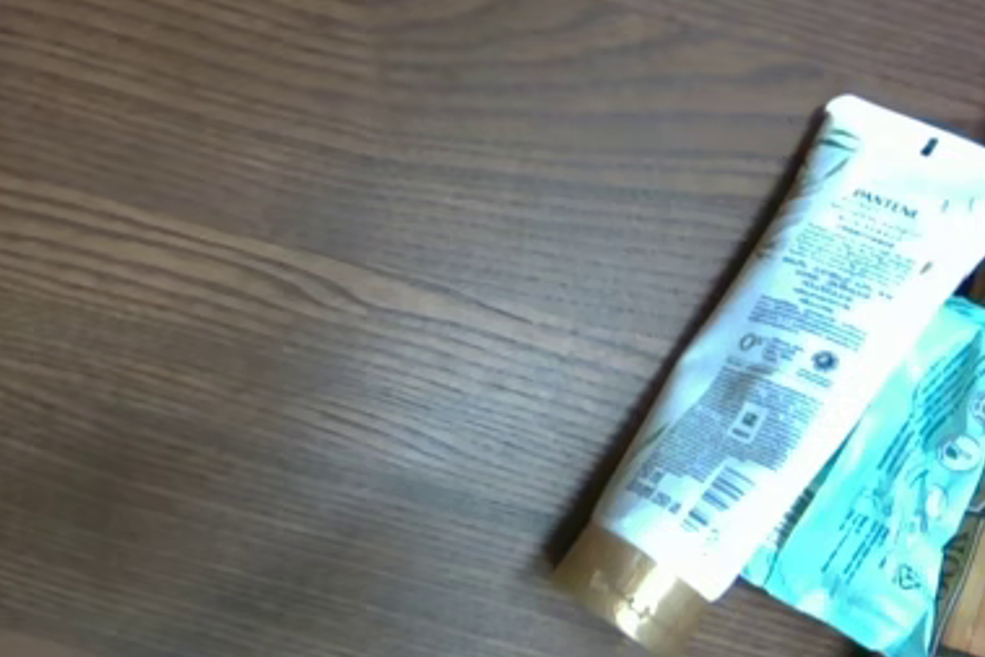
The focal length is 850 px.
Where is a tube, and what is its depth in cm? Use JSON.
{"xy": [796, 341], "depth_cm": 28.3}
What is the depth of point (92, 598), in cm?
30.8
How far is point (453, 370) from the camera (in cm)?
31.4
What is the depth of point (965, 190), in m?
0.285
